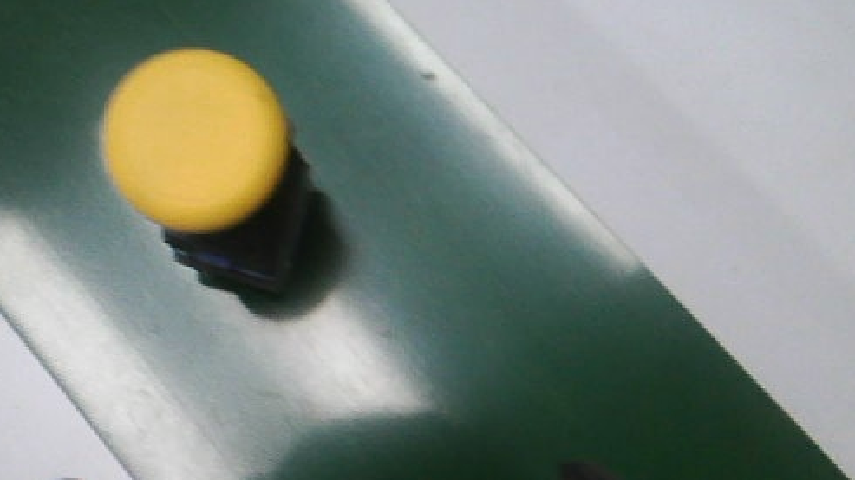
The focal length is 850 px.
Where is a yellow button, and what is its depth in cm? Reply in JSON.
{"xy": [195, 134], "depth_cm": 17.2}
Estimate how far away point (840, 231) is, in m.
0.30
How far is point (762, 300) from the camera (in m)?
0.30
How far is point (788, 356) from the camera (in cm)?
29.9
